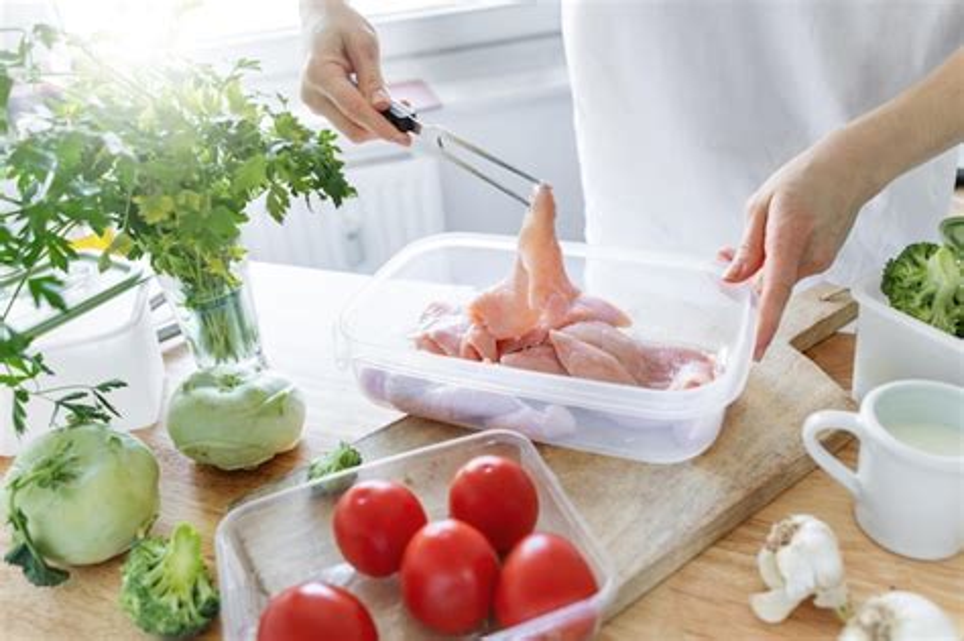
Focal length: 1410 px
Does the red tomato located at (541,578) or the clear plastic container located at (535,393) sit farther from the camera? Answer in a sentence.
The clear plastic container is farther.
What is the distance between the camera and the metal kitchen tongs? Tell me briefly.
43.4 inches.
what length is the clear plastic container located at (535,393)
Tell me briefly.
Roughly 11.3 inches at its longest.
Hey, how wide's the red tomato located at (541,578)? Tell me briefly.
Maybe 2.2 inches.
